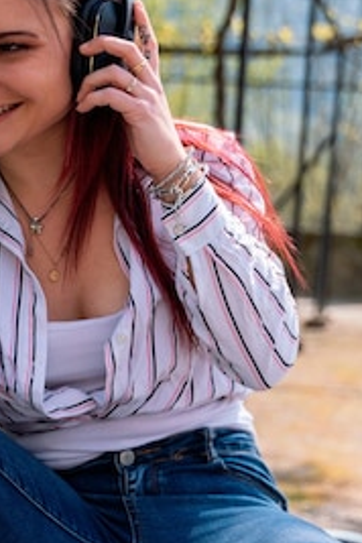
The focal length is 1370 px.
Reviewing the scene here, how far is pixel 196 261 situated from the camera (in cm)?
199

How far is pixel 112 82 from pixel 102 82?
0.05 ft

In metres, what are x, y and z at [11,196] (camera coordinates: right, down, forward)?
(-0.28, -0.12, 2.21)

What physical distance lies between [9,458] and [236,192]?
57cm

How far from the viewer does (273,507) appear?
7.02 ft

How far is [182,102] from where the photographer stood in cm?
2003

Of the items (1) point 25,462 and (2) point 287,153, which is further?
(2) point 287,153

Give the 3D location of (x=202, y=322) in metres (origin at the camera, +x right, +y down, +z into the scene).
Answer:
(0.03, 0.08, 2.06)

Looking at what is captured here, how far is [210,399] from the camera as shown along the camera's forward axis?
86.1 inches

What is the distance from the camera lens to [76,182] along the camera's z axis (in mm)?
2182

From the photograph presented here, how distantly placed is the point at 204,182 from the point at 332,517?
127 inches

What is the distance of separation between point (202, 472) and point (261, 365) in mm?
214

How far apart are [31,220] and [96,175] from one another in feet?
0.44

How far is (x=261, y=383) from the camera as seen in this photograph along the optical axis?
2.08 metres

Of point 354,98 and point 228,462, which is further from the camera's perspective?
point 354,98

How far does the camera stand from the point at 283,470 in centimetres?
579

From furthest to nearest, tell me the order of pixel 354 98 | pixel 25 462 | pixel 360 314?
pixel 354 98, pixel 360 314, pixel 25 462

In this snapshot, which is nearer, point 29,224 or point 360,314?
point 29,224

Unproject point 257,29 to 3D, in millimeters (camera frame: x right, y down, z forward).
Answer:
(904, -2874, 16254)

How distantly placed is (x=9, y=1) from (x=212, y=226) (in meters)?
0.44

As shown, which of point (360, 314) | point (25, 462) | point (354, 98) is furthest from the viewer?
point (354, 98)

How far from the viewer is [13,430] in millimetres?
2228

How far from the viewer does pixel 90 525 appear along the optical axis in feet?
6.69
